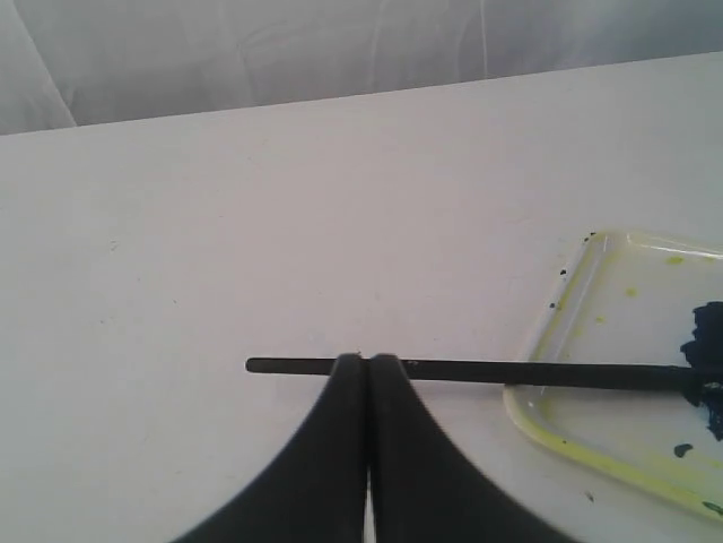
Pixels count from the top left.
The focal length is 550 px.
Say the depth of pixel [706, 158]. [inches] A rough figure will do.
The depth is 19 in.
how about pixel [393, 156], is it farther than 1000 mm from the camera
no
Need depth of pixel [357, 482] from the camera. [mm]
Roughly 74 mm from the viewpoint.
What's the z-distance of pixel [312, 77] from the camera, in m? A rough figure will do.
0.79 m, roughly.
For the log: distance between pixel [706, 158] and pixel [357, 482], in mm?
approx 512 mm
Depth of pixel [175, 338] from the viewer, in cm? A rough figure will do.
Its depth is about 37 cm.
